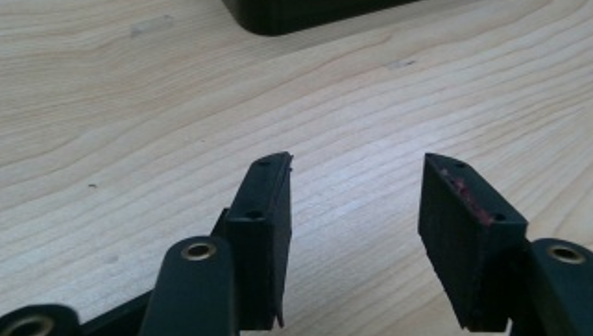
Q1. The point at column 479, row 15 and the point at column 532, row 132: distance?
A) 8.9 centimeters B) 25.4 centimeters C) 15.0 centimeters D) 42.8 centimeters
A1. A

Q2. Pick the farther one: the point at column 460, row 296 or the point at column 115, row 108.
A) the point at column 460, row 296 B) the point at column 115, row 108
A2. B

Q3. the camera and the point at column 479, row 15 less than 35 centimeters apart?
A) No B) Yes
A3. B

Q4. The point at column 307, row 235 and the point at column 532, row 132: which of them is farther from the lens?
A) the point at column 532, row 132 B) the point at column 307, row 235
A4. A

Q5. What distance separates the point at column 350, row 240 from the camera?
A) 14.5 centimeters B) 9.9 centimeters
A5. A

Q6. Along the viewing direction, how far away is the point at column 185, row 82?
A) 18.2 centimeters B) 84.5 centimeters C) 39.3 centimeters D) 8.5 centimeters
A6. A

